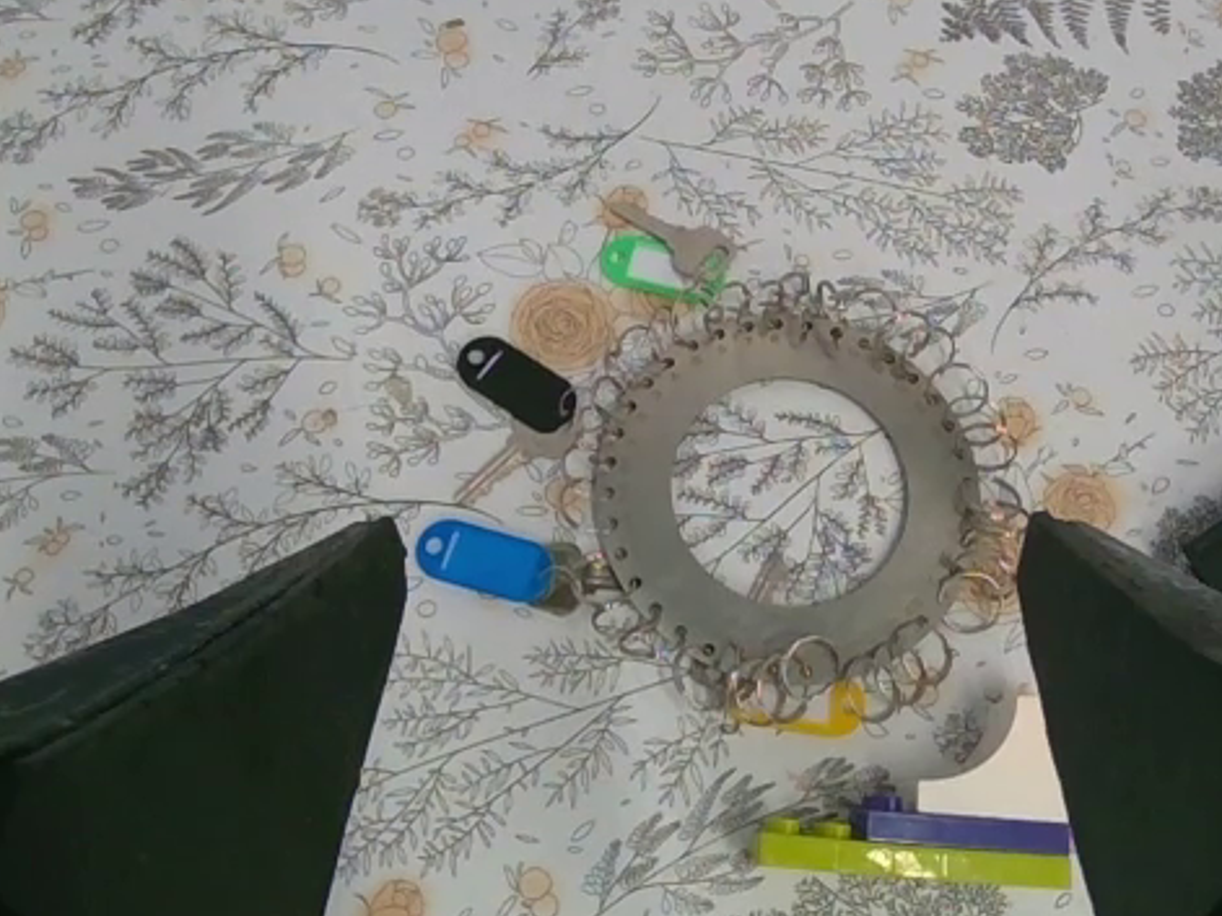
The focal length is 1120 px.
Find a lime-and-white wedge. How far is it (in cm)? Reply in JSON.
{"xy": [966, 867], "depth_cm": 33.7}
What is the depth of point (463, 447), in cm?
40.5
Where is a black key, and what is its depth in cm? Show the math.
Pixel: (517, 385)
Endpoints: (460, 349), (572, 419)
Span in the image = √((572 - 460)² + (419 - 349)²) = 132 px
True span ≈ 5.0 cm
Distance = focal length × true span / span in the image = 1120 × 5.0 / 132 = 42.4 cm
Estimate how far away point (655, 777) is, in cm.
37.0
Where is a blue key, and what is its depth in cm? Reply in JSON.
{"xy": [481, 559], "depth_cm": 38.7}
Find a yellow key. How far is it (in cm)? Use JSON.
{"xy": [823, 714], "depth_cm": 37.8}
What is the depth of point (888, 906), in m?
0.361
